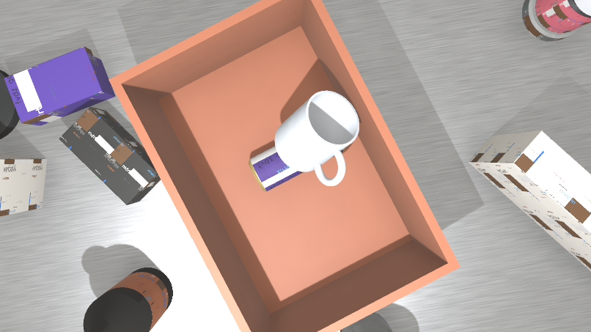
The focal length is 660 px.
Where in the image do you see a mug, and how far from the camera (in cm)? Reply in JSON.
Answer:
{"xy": [328, 124], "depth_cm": 89.5}

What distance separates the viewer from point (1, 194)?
0.829 m

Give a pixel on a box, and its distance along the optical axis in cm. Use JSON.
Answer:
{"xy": [1, 185], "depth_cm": 82.6}

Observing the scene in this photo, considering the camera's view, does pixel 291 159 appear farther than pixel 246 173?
No

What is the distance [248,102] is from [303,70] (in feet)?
0.307

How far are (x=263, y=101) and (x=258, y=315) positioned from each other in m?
0.311

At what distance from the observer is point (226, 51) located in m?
0.881

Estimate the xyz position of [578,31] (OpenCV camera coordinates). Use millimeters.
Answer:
(423, -202, 982)

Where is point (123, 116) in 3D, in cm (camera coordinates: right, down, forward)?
(-25.6, -7.4, 97.4)

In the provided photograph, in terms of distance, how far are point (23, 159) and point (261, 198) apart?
33.4 cm

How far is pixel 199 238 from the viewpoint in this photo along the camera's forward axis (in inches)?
29.85

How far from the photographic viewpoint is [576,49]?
0.982 metres

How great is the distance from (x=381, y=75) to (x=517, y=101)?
0.677ft

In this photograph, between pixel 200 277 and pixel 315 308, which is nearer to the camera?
pixel 315 308

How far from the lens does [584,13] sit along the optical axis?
2.747 feet

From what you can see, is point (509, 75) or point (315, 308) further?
point (509, 75)

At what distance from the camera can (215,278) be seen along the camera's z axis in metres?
0.759

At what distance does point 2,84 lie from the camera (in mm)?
936

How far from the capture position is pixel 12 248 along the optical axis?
97.5 cm
